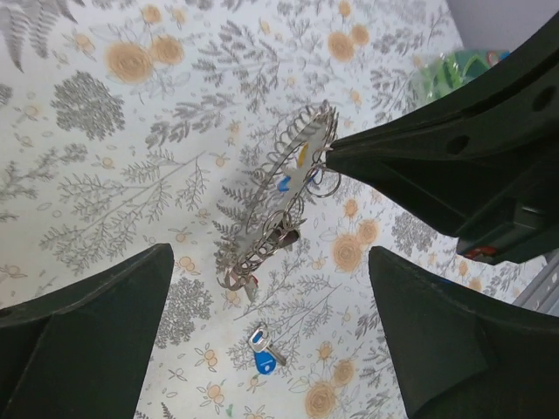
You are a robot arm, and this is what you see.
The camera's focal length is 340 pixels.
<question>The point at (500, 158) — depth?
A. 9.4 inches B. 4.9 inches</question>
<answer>B. 4.9 inches</answer>
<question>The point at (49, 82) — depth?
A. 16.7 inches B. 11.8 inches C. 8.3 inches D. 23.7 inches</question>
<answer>B. 11.8 inches</answer>
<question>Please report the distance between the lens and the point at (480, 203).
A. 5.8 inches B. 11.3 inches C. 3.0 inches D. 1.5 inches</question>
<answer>A. 5.8 inches</answer>
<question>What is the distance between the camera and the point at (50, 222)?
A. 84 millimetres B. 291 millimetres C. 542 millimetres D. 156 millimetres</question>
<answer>B. 291 millimetres</answer>
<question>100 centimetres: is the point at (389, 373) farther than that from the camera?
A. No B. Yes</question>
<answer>A. No</answer>
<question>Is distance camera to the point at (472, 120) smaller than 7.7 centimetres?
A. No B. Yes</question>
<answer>A. No</answer>
